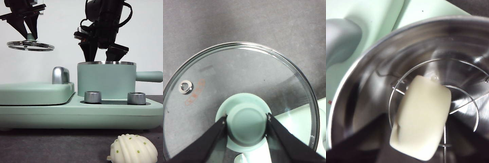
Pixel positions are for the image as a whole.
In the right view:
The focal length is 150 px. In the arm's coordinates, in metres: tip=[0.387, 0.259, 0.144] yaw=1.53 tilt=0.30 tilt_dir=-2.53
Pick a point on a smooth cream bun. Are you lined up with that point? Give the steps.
Smooth cream bun: at (421, 115)
Going straight down, the gripper lands at: (416, 117)
Offset right in the picture ≈ 0.006 m
Offset up in the picture ≈ 0.008 m
Picture right, in the arm's axes = (cos(yaw), sin(yaw)) = (cos(1.53), sin(1.53)) = (0.041, 0.999)
Picture up, in the arm's axes = (-sin(yaw), cos(yaw)) = (-0.999, 0.041)
Move = offset right × picture right + offset up × picture up = 0.006 × (0.041, 0.999) + 0.008 × (-0.999, 0.041) = (-0.008, 0.006) m
Target = tip + move = (0.387, 0.259) + (-0.008, 0.006) = (0.379, 0.265) m
Length of the move = √((-0.008)² + 0.006²) = 0.010 m
Lined up (within 0.02 m)? 0.010 < 0.02, so yes
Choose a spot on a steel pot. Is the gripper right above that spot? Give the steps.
Steel pot: at (365, 78)
Going straight down, the gripper lands at: (416, 117)
Offset right in the picture ≈ -0.031 m
Offset up in the picture ≈ 0.033 m
Picture right, in the arm's axes = (cos(yaw), sin(yaw)) = (cos(1.53), sin(1.53)) = (0.041, 0.999)
Picture up, in the arm's axes = (-sin(yaw), cos(yaw)) = (-0.999, 0.041)
Move = offset right × picture right + offset up × picture up = -0.031 × (0.041, 0.999) + 0.033 × (-0.999, 0.041) = (-0.034, -0.030) m
Target = tip + move = (0.387, 0.259) + (-0.034, -0.030) = (0.353, 0.229) m
Length of the move = √((-0.034)² + (-0.030)²) = 0.045 m
Lined up (within 0.02 m)? 0.045 ≥ 0.02, so no
